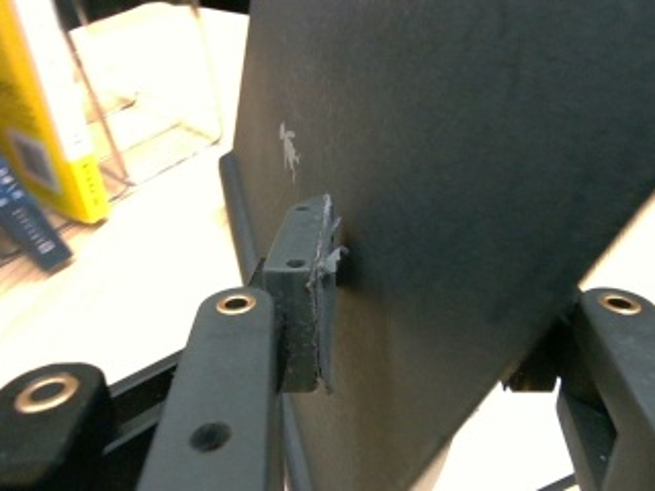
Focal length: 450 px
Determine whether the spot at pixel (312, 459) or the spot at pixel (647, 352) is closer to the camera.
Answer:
The spot at pixel (647, 352)
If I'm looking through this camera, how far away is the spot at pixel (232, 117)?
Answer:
36.4 cm
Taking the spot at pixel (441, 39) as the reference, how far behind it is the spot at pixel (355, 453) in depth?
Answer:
3.3 cm
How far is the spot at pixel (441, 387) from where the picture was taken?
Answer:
7.7 cm
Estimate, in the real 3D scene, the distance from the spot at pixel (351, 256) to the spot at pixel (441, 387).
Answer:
4.2 cm
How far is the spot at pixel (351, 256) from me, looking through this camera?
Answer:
10.9 cm
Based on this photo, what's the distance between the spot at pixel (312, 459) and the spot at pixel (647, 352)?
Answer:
12.4 cm
